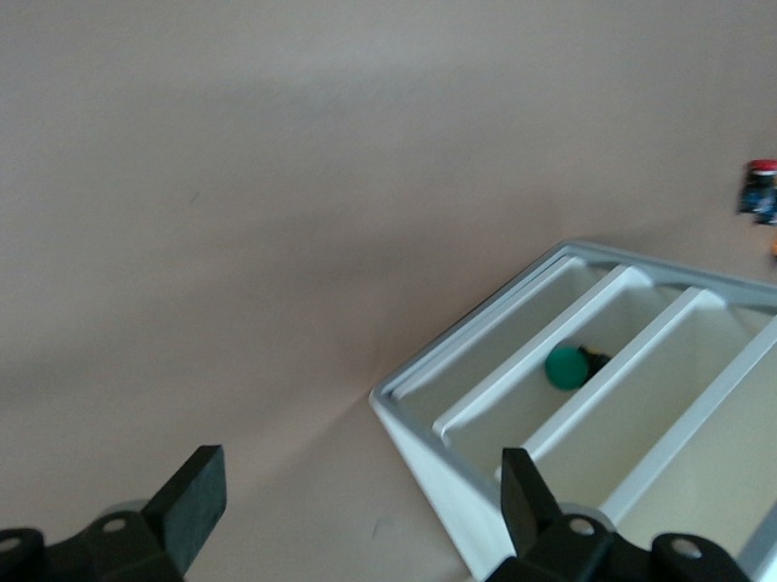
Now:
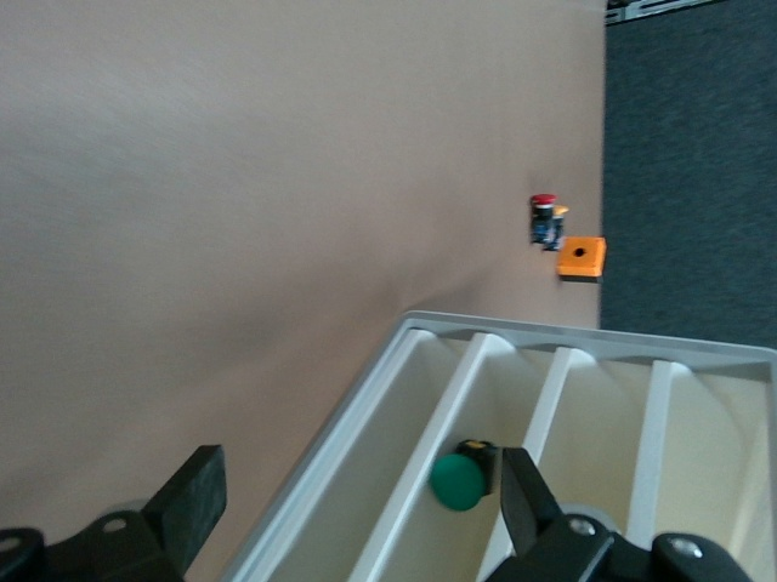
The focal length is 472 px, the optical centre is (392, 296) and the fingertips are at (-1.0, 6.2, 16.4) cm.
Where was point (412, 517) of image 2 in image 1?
[524, 380]
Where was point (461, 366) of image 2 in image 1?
[594, 287]
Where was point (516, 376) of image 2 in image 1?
[650, 309]
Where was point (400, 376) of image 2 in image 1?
[545, 288]
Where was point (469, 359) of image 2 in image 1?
[603, 283]
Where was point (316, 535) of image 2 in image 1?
[451, 377]
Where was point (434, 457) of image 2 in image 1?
[551, 345]
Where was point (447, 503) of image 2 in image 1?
[554, 381]
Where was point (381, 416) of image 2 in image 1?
[523, 314]
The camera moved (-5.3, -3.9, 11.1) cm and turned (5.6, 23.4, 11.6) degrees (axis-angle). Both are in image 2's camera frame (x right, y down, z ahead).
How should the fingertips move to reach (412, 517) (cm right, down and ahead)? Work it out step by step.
Match in image 1: (524, 380)
Lens distortion: small
Without the rotation = (524, 380) rotated by (-5.6, -23.4, -11.6) degrees = (348, 416)
Parallax in y = 416 − 517 = -101 px
Pixels from centre = 416 − 296 = 120 px
Depth = (focal length × move down − pixels from centre × move ahead) / parallax = (472 × (-3.9) − 120 × 11.1) / (-101) = (-1840.8 − 1332) / (-101) = -3172.8 / (-101) = 31.4 cm
Right of the camera = (x − centre x) × depth / focal length = (412 − 392) × 31.4 / 472 = 1.3 cm
Down from the camera = (y − centre y) × depth / focal length = (517 − 296) × 31.4 / 472 = 14.7 cm
Offset = (right, down, depth) − fingertips = (1.3, 14.7, 31.4) − (-1.0, 6.2, 16.4) = (2.3, 8.5, 15.0) cm
Between the fingers? no
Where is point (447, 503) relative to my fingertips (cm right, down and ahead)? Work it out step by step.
Match in image 1: (554, 381)
Lens distortion: small
Without the rotation = (554, 381) rotated by (-5.6, -23.4, -11.6) degrees = (375, 409)
Parallax in y = 409 − 503 = -94 px
Pixels from centre = 409 − 296 = 113 px
Depth = (focal length × move down − pixels from centre × move ahead) / parallax = (472 × (-3.9) − 113 × 11.1) / (-94) = (-1840.8 − 1254.3) / (-94) = -3095.1 / (-94) = 32.9 cm
Right of the camera ≈ 3.9 cm
Down from the camera ≈ 14.6 cm
Offset = (right, down, depth) − fingertips = (3.9, 14.6, 32.9) − (-1.0, 6.2, 16.4) = (4.9, 8.4, 16.5) cm
Between the fingers? no
